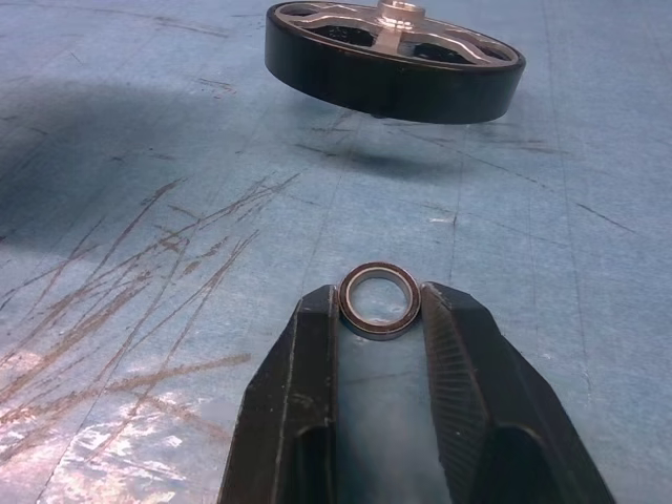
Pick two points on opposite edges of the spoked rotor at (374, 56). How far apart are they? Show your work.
Actual size ≈ 8.3 cm
Opposite edges: (264, 43), (521, 74)
Size in pixels = sqrt((521 - 264)^2 + (74 - 43)^2) = 259 px
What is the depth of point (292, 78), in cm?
12.4
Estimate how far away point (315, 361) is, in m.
0.073
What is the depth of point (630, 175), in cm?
13.6
